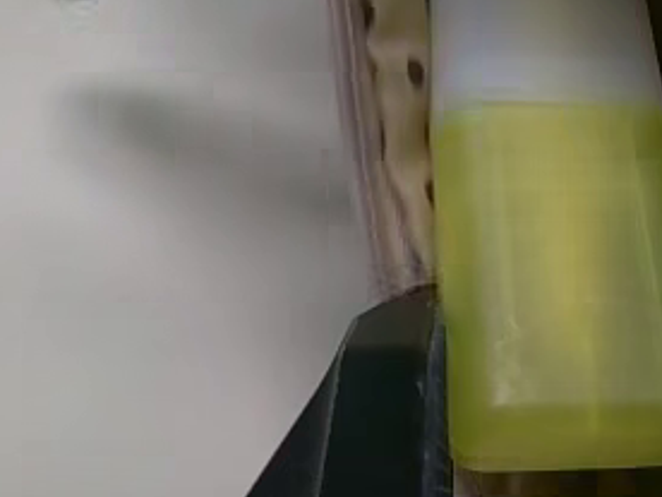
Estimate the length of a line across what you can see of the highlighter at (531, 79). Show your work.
Actual size: about 2.4 cm
Opposite edges: (431, 88), (658, 68)
Size in pixels = sqrt((658 - 431)^2 + (88 - 68)^2) = 228 px
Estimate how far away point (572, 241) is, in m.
0.09
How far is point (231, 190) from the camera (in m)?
0.15
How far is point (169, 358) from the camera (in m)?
0.13
